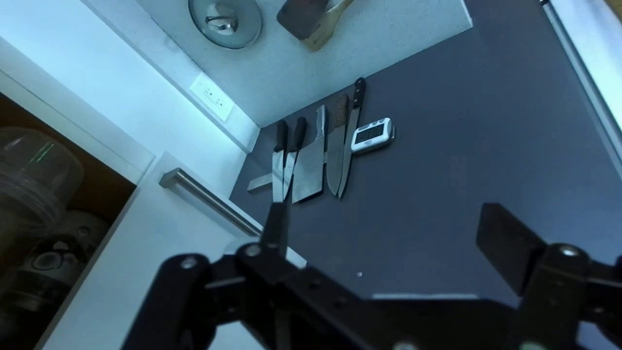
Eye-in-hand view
Length of the straight line joining the white timer @ column 371, row 135 and the surface at column 254, row 141? Roughly is fine. Answer in a sentence.
Measured in 3D, the distance from the white timer @ column 371, row 135 to the surface at column 254, row 141 is 46 centimetres.

What distance is the white timer @ column 371, row 135 from the camera at? Roughly is fine. Answer in a sentence.
The white timer @ column 371, row 135 lies at roughly 68 centimetres from the camera.

Find the depth of the surface at column 129, row 127. Roughly is fine. Answer in a sentence.
The distance from the camera to the surface at column 129, row 127 comes out to 76 centimetres.

